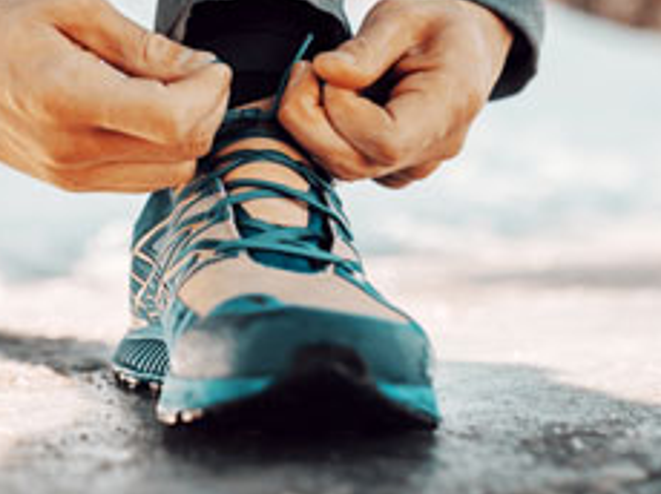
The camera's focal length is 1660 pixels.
Question: The teal running shoe at 265,297 is how far from the camera?
Answer: about 63.4 cm

Question: Could you estimate how far the black ankle sock is from the camera?
Answer: about 73.7 cm

Question: Work out how far the surface at 257,73 is from the camera's viewpoint.
Answer: about 73.5 cm

Question: Judge whether the surface at 274,222 lies more than 150 cm away from the camera.
Answer: no

Question: What is the Euclidean distance between the black ankle sock at 260,38 and the teal running shoe at 265,297?
Answer: about 14.7 cm

Question: How far from the camera would you say the surface at 320,423 is?
Answer: about 64.7 cm

Question: What distance is the surface at 231,216 from the camera at?
Answer: about 69.0 cm

